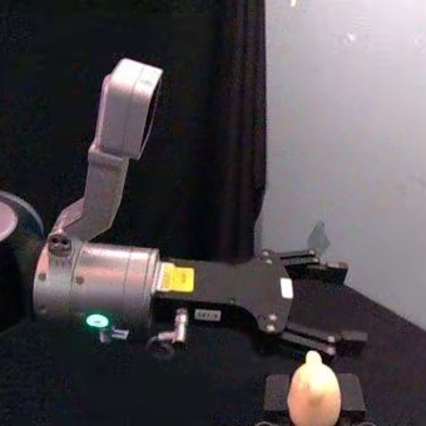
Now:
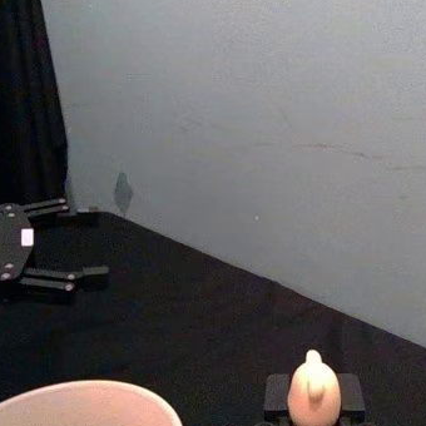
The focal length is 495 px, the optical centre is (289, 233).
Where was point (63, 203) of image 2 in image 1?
[313, 255]
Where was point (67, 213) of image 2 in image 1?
[316, 266]
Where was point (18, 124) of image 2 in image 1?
[227, 165]
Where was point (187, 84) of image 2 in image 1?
[416, 142]
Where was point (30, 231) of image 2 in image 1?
[289, 281]
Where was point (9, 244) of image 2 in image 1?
[271, 294]
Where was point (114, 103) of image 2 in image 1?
[326, 153]
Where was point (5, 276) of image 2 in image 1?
[271, 328]
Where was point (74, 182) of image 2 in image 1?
[265, 223]
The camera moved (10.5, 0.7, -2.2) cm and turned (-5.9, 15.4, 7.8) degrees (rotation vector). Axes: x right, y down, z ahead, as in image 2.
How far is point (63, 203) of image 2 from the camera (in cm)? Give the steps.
In image 1: (313, 255)
Lens distortion: small
Corrected for the turn = (313, 255) rotated by (5.9, -15.4, -7.8) degrees = (178, 209)
Parallax in x = 178 - 63 = 115 px
Pixels from centre = 178 - 289 = -111 px
Depth = (focal length * move right - pixels from centre * move ahead) / parallax = (495 * 10.5 - (-111) * (-2.2)) / 115 = (5197.5 - 244.2) / 115 = 4953.3 / 115 = 43.1 cm
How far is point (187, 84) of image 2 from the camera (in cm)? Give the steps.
In image 1: (416, 142)
Lens distortion: small
Corrected for the turn = (416, 142) rotated by (5.9, -15.4, -7.8) degrees = (265, 84)
Parallax in x = 265 - 187 = 78 px
Pixels from centre = 265 - 289 = -24 px
Depth = (focal length * move right - pixels from centre * move ahead) / parallax = (495 * 10.5 - (-24) * (-2.2)) / 78 = (5197.5 - 52.8) / 78 = 5144.7 / 78 = 66.0 cm
